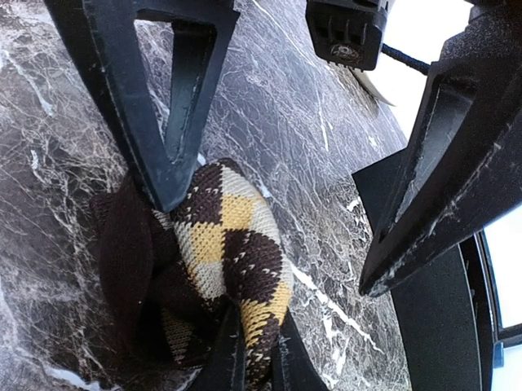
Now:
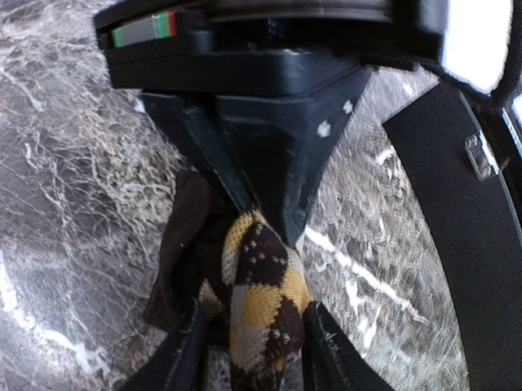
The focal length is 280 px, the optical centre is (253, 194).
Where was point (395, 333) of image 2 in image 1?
[358, 362]
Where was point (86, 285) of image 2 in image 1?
[100, 320]
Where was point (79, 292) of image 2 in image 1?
[93, 327]
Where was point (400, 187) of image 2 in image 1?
[365, 232]
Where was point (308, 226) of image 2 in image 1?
[296, 267]
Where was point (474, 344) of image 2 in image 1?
[420, 372]
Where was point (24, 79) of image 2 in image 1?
[33, 72]
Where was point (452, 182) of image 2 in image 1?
hidden
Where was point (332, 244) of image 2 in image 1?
[313, 283]
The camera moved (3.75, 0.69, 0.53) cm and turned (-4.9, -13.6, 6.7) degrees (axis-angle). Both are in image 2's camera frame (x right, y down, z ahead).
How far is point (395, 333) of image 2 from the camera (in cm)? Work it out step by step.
Match in image 1: (358, 362)
Lens distortion: too large to triangulate
Depth by eye ≈ 14.9 cm
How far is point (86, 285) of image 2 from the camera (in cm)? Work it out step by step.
Match in image 1: (100, 320)
Lens distortion: too large to triangulate
Depth by eye ≈ 9.3 cm
